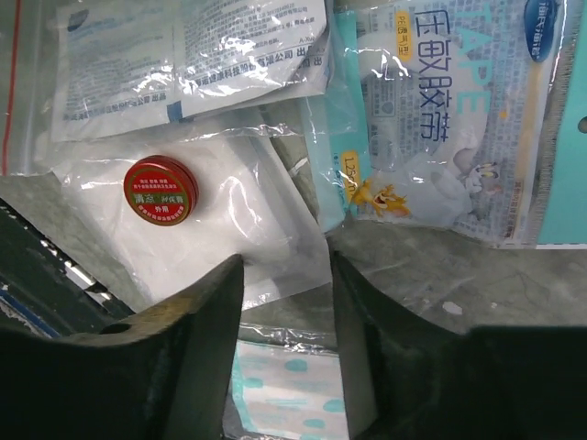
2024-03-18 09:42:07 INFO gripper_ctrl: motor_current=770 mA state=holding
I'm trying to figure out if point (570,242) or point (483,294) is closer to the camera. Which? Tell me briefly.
Point (570,242), by the look of it.

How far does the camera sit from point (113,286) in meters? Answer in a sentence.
It's roughly 0.193 meters from the lens.

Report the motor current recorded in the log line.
770 mA

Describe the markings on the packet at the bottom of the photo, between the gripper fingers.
Teal-green patches on white

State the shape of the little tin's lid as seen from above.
The lid is round.

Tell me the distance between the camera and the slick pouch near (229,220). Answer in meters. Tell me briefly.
Approximately 0.142 meters.

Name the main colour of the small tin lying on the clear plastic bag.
The small tin is red.

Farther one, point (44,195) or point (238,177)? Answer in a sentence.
I'd go with point (44,195).

